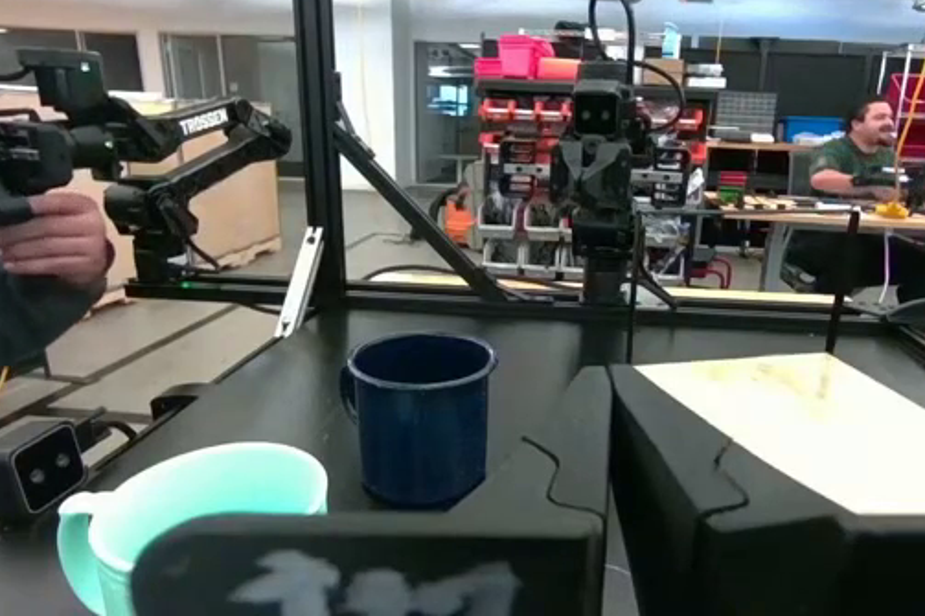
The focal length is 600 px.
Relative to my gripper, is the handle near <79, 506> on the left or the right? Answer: left
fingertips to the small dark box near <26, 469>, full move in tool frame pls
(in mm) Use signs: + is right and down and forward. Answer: (-321, +170, +196)
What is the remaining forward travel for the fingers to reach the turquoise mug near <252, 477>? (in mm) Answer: 134
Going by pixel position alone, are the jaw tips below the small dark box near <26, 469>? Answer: no
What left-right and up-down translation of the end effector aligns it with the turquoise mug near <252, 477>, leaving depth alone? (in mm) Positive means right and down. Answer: (-149, +126)
